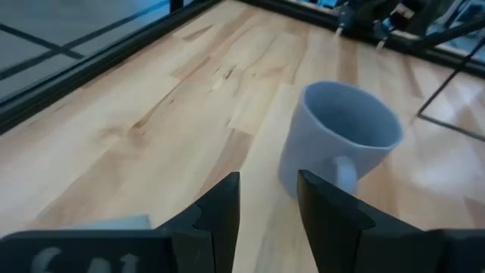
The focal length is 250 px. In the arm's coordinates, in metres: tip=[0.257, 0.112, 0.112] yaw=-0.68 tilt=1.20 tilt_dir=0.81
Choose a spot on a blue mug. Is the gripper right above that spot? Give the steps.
Blue mug: pixel (351, 124)
Spot straight below the gripper: below the picture
Gap right in the picture ≈ 0.104 m
Gap up in the picture ≈ 0.120 m
Picture right, in the arm's axes = (cos(yaw), sin(yaw)) = (cos(-0.68), sin(-0.68)) = (0.778, -0.629)
Picture up, in the arm's axes = (-sin(yaw), cos(yaw)) = (0.629, 0.778)
Move = gap right × picture right + gap up × picture up = 0.104 × (0.778, -0.629) + 0.120 × (0.629, 0.778) = (0.156, 0.028) m
Goal = tip + move = (0.257, 0.112) + (0.156, 0.028) = (0.413, 0.140) m
Distance to move = √(0.156² + 0.028²) = 0.158 m
Lined up (within 0.02 m)? 0.158 ≥ 0.02, so no
